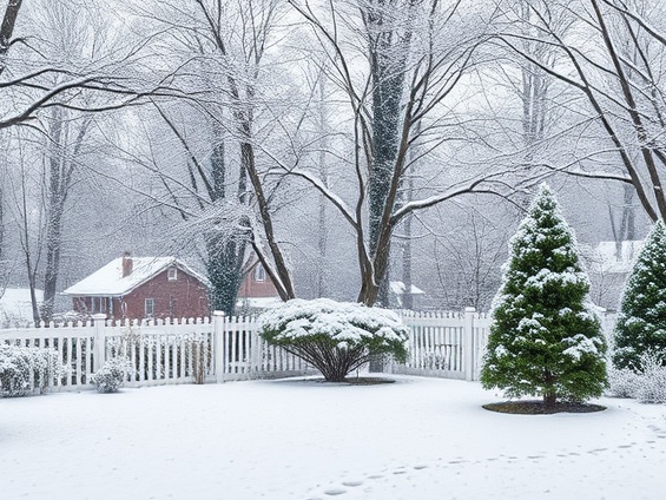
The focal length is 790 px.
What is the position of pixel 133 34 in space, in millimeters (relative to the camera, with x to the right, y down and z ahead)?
(-4203, -4546, 16959)

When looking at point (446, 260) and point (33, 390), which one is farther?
point (446, 260)

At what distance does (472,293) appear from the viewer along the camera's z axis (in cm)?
2616

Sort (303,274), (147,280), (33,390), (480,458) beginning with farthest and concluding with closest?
(303,274), (147,280), (33,390), (480,458)

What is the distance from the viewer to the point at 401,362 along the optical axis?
13.8m

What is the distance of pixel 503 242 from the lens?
25.4 m

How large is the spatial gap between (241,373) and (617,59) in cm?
851

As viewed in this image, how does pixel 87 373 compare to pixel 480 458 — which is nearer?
pixel 480 458

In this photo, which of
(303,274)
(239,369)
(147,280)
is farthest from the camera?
(303,274)

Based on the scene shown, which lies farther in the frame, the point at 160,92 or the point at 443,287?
the point at 443,287

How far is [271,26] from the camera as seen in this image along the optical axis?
1843cm

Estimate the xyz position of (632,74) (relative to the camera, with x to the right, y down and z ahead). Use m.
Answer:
(6.20, -3.63, 16.22)

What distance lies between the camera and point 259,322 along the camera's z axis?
14.2m

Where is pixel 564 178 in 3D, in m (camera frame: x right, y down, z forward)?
(4.99, -1.54, 16.95)

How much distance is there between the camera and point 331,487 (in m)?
5.72

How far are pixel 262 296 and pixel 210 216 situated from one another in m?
24.4

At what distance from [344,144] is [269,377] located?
10095 mm

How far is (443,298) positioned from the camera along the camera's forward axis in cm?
3002

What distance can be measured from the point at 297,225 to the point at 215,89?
19683 mm

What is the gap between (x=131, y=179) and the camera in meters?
24.0

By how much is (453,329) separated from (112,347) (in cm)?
591

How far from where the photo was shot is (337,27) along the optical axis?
16194 millimetres

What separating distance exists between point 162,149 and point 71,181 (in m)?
5.88
